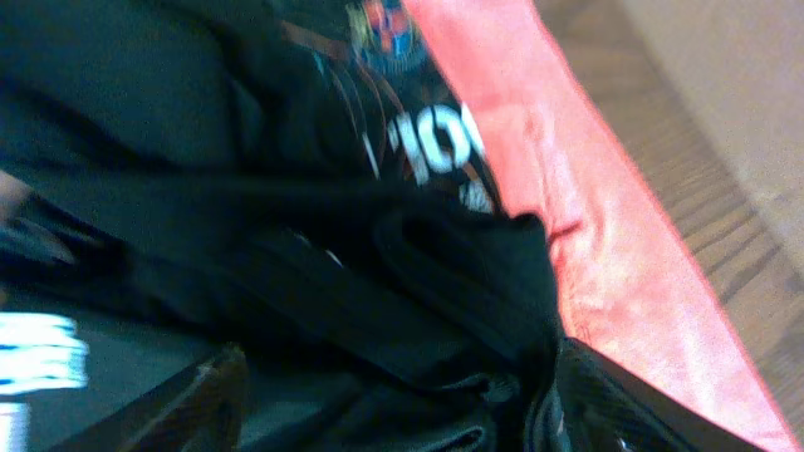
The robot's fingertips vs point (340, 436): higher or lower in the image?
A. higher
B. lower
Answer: A.
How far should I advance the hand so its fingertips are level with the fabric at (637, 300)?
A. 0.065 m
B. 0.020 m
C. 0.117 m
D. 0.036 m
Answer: C.
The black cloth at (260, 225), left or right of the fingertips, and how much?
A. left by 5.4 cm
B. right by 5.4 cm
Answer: A.
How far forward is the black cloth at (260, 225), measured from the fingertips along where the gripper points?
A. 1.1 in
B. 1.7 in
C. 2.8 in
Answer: C.
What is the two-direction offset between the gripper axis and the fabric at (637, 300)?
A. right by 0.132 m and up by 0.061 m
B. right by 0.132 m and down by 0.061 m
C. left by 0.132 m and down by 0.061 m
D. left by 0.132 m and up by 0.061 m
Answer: B.
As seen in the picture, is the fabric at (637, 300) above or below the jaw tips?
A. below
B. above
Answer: B.
